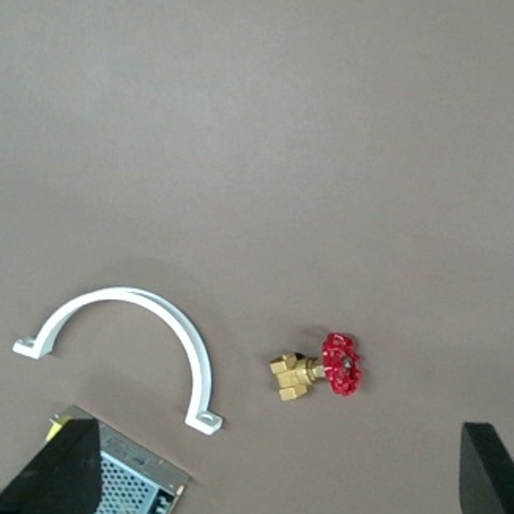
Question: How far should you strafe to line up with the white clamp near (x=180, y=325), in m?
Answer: Left: 0.110 metres.

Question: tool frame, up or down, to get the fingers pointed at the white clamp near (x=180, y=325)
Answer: Down.

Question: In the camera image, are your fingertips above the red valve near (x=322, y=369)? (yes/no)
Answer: No.

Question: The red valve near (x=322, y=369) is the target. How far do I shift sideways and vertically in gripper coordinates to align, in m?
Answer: Right: 0.013 metres, then down: 0.090 metres.

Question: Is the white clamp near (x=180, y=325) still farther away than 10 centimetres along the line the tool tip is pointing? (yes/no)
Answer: Yes.

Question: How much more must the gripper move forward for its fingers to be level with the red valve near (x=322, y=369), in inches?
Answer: 13.4 inches.

